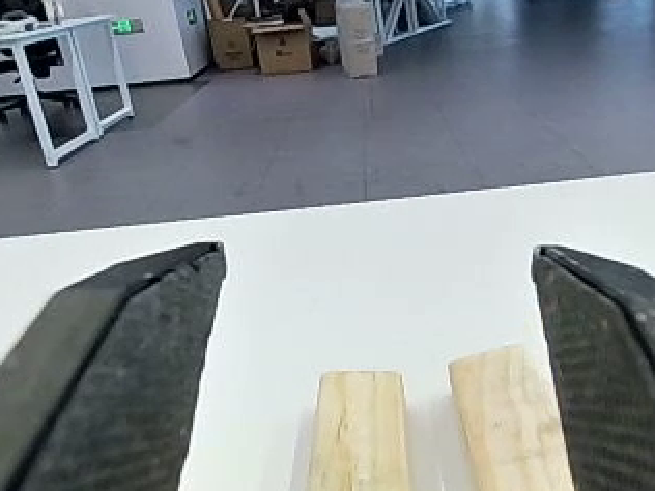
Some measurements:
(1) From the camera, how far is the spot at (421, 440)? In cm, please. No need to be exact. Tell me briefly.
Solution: The spot at (421, 440) appears at a camera distance of 26 centimeters.
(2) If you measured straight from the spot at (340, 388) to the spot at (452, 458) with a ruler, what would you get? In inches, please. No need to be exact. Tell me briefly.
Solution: Straight-line distance, the spot at (340, 388) to the spot at (452, 458): 2 inches.
